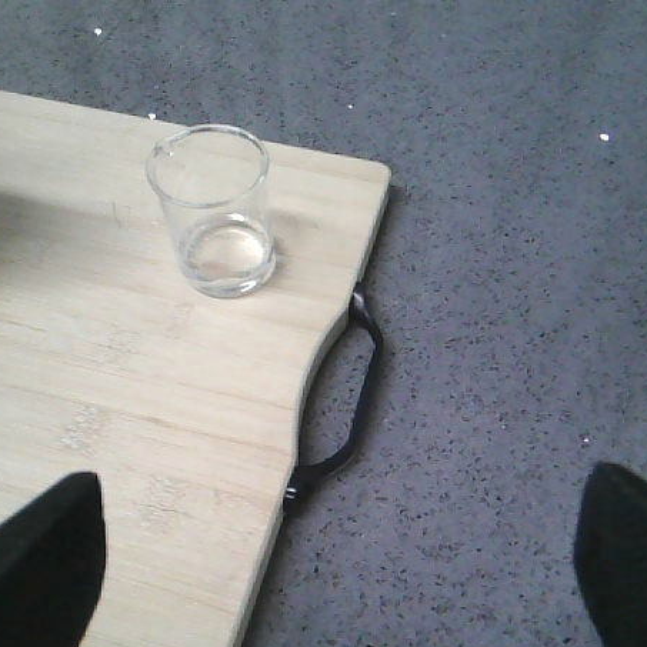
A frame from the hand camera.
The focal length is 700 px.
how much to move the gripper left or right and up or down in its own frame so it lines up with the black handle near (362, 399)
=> 1 centimetre right; 6 centimetres down.
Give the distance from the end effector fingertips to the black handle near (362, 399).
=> Around 18 centimetres.
